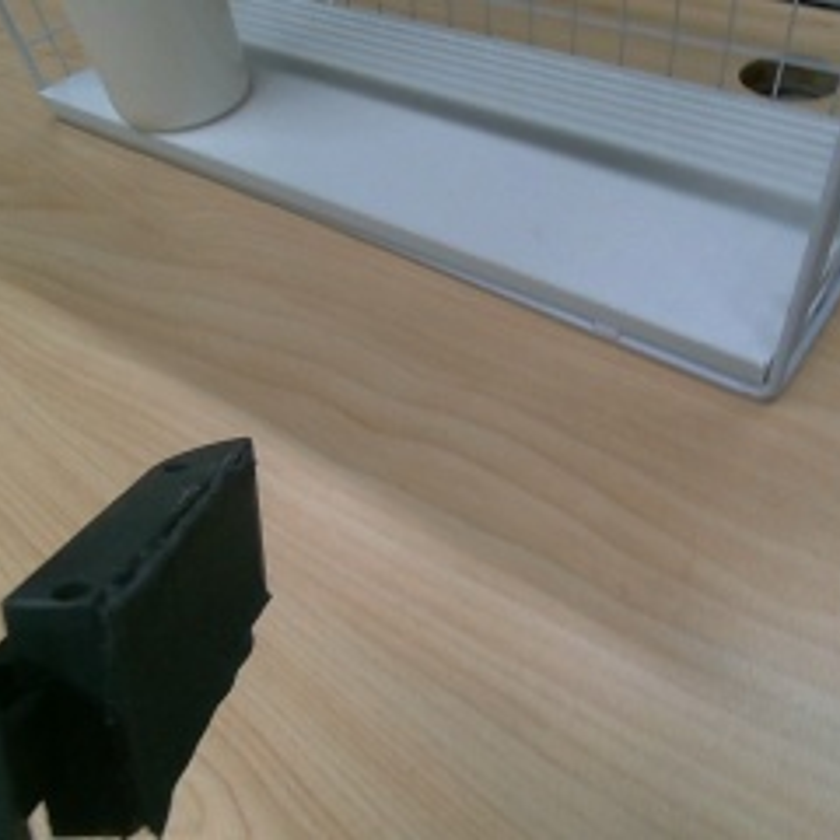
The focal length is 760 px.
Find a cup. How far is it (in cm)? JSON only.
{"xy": [162, 43], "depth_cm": 31.9}
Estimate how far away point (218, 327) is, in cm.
29.0
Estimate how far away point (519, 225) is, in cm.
29.0
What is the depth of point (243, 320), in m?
0.292
